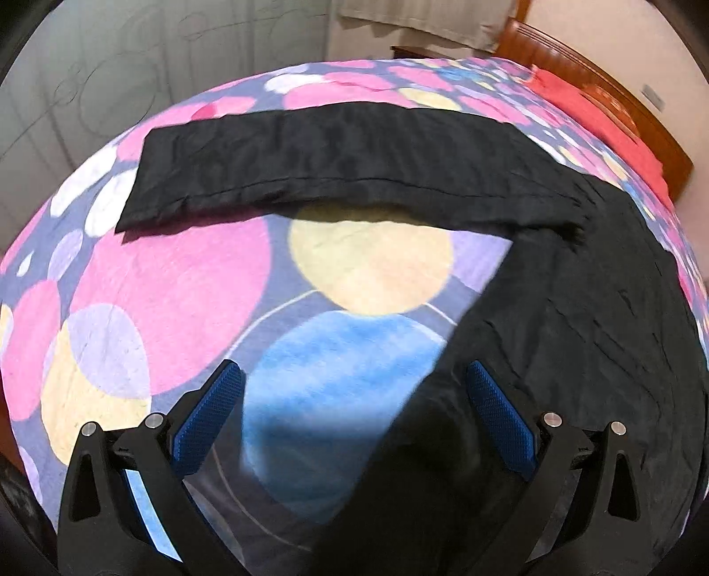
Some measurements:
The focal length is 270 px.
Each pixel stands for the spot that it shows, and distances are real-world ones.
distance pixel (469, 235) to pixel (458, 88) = 50 centimeters
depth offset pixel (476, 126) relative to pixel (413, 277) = 7 centimeters
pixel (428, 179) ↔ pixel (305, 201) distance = 9 centimeters
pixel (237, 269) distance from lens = 15 centimeters
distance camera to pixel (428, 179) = 18 centimeters
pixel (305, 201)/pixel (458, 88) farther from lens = Pixel (458, 88)
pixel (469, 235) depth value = 18 centimeters
